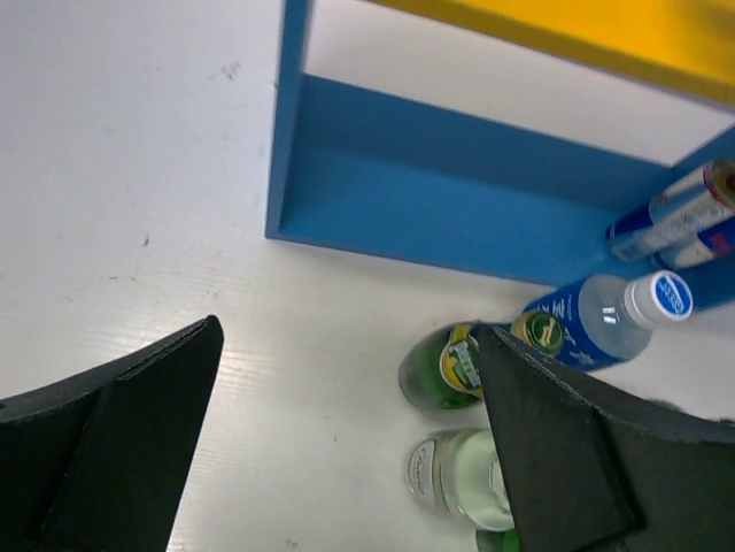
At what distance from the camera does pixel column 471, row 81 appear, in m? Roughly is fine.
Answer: The depth is 0.56 m.
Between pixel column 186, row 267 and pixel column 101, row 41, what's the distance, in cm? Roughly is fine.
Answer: About 27 cm.
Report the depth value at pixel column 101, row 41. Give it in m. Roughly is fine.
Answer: That's 0.46 m.
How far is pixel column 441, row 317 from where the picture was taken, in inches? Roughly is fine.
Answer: Roughly 17 in from the viewpoint.
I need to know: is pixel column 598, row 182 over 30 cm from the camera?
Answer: yep
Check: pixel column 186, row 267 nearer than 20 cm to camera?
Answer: nope
